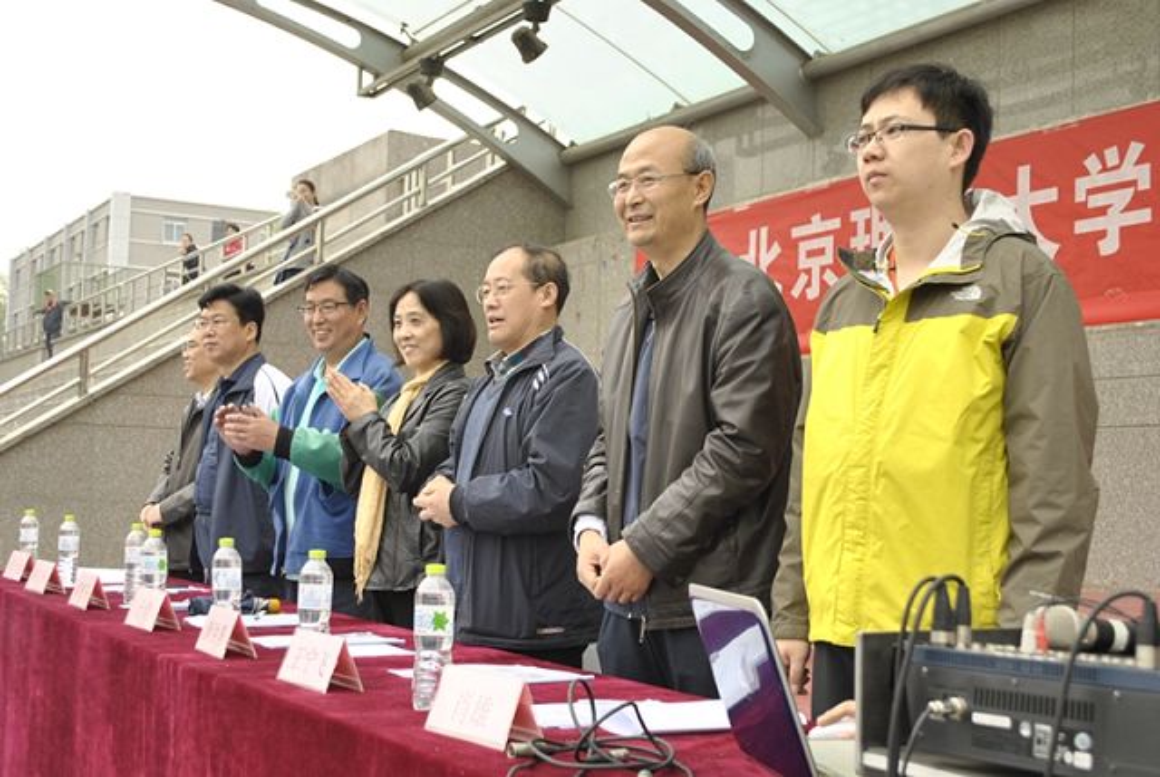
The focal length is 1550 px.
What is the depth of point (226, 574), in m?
3.168
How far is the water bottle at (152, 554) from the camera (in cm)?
387.0
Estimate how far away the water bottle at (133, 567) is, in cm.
419.9
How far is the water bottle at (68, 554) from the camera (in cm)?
475.8
